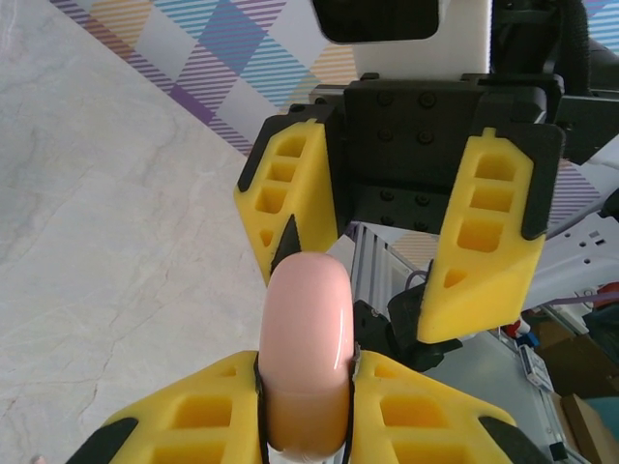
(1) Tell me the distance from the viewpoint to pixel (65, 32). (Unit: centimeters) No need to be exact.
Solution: About 56 centimeters from the camera.
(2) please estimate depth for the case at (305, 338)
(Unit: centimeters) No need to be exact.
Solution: Depth: 7 centimeters.
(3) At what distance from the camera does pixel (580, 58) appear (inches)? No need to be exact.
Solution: Looks like 7 inches.
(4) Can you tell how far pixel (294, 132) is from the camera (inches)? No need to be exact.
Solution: About 6 inches.
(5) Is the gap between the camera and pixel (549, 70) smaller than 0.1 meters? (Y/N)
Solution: N
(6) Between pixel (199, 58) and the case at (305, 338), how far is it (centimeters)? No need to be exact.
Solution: It comes to 70 centimeters.
